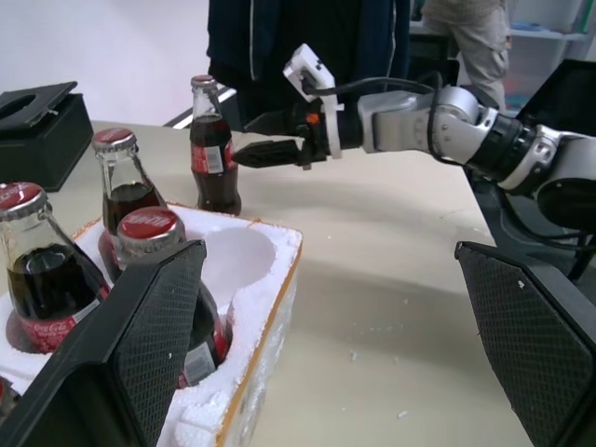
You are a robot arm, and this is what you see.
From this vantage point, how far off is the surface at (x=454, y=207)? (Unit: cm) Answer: 51.8
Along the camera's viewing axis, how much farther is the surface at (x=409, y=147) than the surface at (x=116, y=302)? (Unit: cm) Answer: 31.7
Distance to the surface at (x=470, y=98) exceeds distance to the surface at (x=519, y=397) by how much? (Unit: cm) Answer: 28.0
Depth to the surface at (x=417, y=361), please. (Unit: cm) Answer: 31.4
